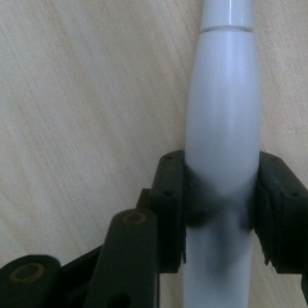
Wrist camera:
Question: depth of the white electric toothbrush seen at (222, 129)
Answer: roughly 73 mm

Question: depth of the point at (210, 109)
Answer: roughly 74 mm

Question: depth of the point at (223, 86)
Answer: roughly 71 mm

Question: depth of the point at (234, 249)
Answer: roughly 81 mm

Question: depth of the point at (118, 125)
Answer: roughly 108 mm

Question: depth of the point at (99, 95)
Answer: roughly 106 mm

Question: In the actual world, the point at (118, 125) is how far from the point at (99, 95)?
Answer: roughly 13 mm

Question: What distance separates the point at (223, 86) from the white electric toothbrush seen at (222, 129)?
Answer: roughly 11 mm

